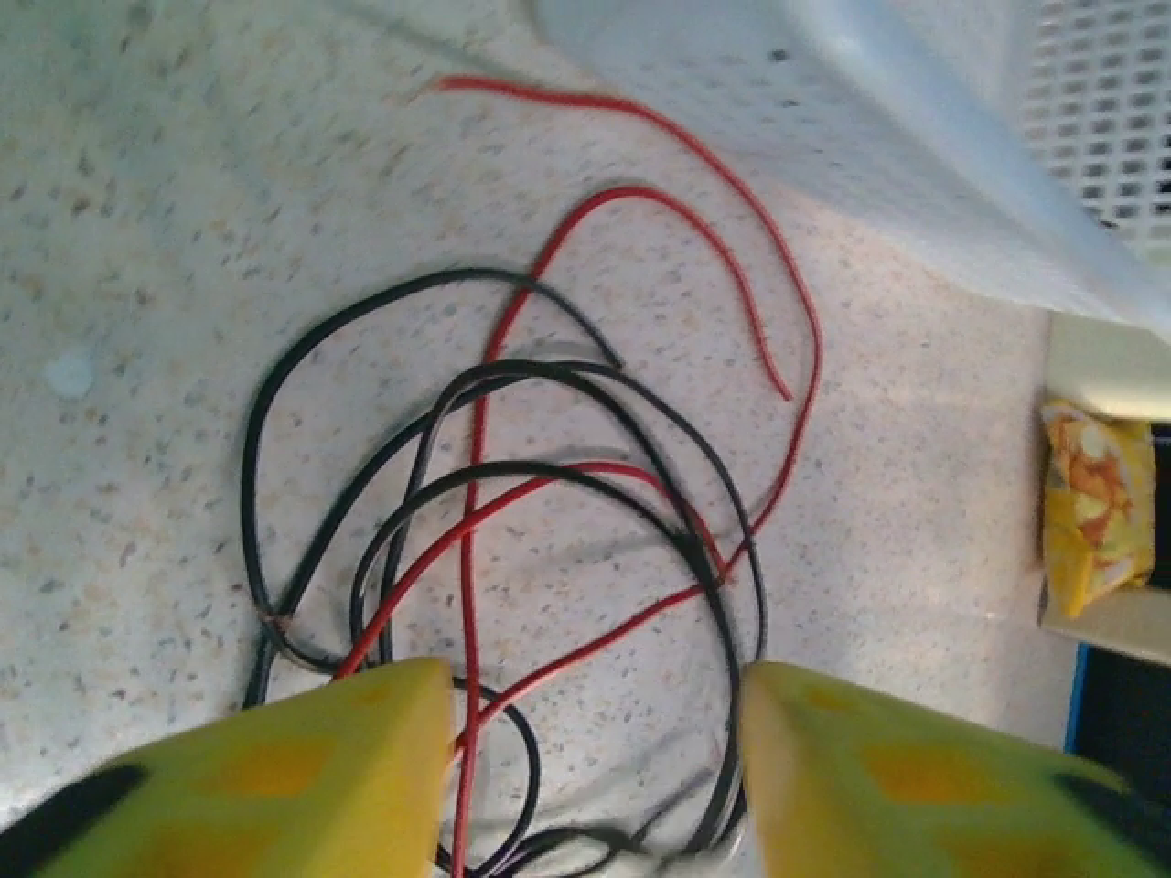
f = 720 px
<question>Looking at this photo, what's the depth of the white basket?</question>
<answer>about 0.120 m</answer>
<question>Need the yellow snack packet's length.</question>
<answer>about 0.108 m</answer>
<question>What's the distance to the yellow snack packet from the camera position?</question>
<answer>about 0.427 m</answer>
